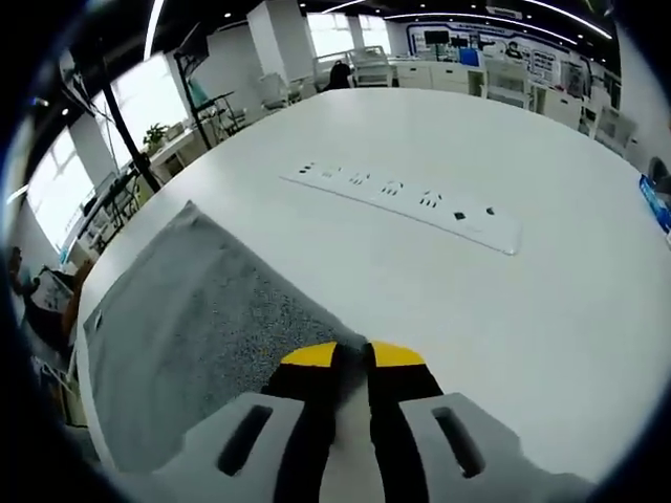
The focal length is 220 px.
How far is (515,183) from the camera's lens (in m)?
0.20

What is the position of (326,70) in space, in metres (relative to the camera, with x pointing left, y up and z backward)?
(0.264, 2.161, -2.126)

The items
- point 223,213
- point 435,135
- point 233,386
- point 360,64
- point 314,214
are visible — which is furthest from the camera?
point 360,64

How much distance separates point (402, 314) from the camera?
0.443ft

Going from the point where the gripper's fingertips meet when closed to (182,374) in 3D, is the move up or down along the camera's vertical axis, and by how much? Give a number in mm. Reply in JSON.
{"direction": "down", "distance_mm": 46}

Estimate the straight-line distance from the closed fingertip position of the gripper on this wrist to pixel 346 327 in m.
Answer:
0.01

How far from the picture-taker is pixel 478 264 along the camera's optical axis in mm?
146

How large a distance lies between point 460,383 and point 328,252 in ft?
0.45

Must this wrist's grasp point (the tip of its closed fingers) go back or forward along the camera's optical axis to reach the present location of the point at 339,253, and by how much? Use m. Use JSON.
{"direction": "forward", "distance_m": 0.051}

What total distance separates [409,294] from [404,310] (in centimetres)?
1.2

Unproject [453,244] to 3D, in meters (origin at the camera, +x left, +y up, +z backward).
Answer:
(-0.084, 0.000, -0.163)

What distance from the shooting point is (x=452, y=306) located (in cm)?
13.1

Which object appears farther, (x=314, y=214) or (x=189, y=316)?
(x=314, y=214)

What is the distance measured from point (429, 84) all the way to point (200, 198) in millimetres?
2404

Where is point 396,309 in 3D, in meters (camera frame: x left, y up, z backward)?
(-0.032, -0.042, -0.138)

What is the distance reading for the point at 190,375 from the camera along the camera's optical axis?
0.12 m

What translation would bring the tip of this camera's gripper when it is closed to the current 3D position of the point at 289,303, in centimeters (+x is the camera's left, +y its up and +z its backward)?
(5.1, 1.5, -1.9)

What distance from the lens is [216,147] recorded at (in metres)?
0.54

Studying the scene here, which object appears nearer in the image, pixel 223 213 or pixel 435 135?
pixel 223 213

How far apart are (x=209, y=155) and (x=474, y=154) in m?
0.63

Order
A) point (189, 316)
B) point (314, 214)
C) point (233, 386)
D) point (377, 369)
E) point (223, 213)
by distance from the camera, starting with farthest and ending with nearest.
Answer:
1. point (223, 213)
2. point (314, 214)
3. point (189, 316)
4. point (233, 386)
5. point (377, 369)

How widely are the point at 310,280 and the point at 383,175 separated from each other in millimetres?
148

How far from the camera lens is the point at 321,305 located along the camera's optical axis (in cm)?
15.0

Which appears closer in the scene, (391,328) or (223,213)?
(391,328)

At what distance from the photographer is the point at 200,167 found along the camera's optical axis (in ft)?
1.47

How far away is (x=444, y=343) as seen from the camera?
116 mm

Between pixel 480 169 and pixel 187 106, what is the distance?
4652 mm
